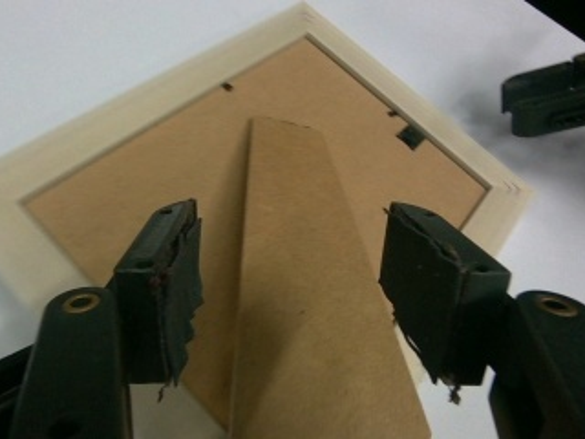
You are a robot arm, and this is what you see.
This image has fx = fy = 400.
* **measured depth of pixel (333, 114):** 243 mm
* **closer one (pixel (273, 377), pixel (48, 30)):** pixel (273, 377)
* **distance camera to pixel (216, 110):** 217 mm
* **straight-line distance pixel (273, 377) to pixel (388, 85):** 212 mm
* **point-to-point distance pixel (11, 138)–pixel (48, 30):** 83 mm
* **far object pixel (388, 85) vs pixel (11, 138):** pixel (388, 85)
